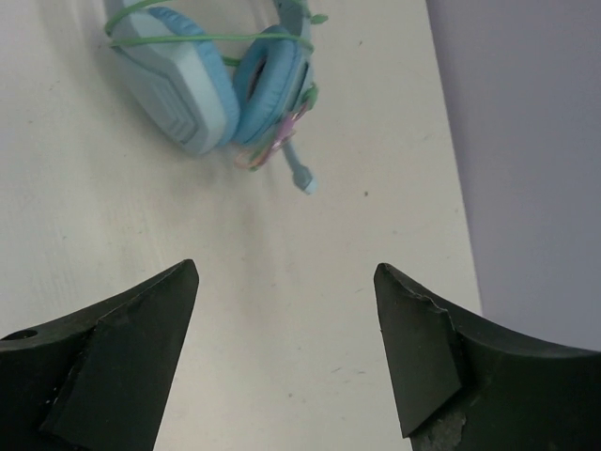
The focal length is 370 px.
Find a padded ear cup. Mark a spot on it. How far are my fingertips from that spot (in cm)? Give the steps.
Where the fingertips would meet: pixel (285, 272), depth ~ 14.9 cm
Padded ear cup: pixel (276, 55), depth ~ 32.3 cm
Forward = object depth - fingertip depth = 32.3 - 14.9 = 17.4 cm
Right of the fingertips ~ -1.5 cm
Down from the fingertips ~ -17.1 cm
Distance = sqrt(forward**2 + right**2 + down**2) = sqrt(17.4**2 + (-1.5)**2 + (-17.1)**2) = 24.4 cm
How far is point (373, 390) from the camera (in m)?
0.49
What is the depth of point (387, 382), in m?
0.50
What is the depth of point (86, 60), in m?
0.32
